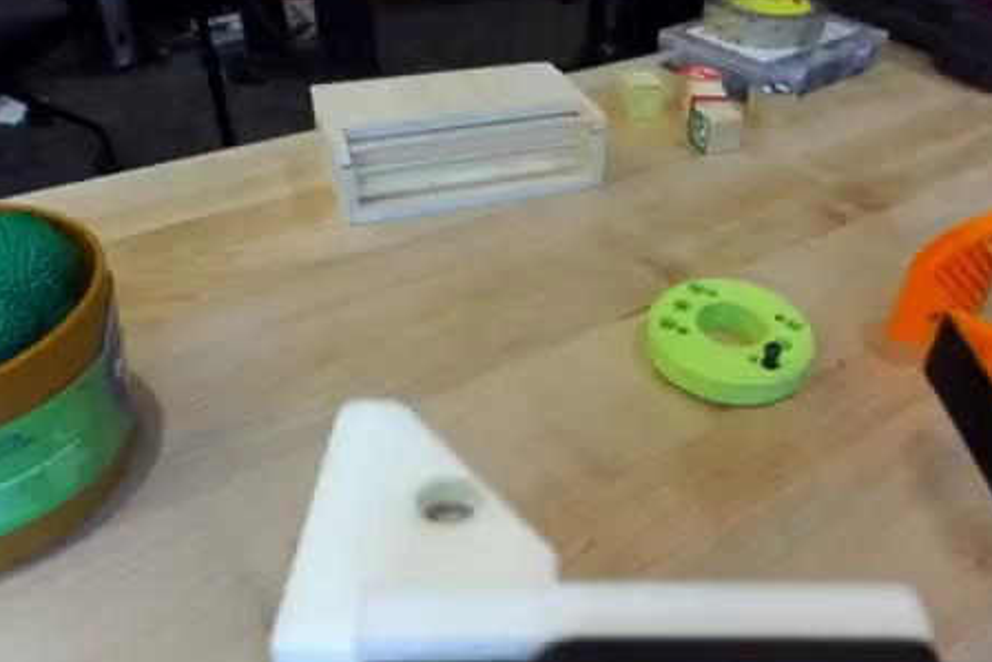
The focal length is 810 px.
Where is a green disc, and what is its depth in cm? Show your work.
Pixel: (727, 331)
Opposite edges: (647, 342), (813, 342)
Apparent size = 813 - 647 = 166 px
True size ≈ 8.8 cm
Distance = focal length · true size / apparent size = 810 · 8.8 / 166 = 42.9 cm
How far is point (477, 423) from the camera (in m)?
0.394
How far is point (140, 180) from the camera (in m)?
0.563
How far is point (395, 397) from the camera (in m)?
0.405
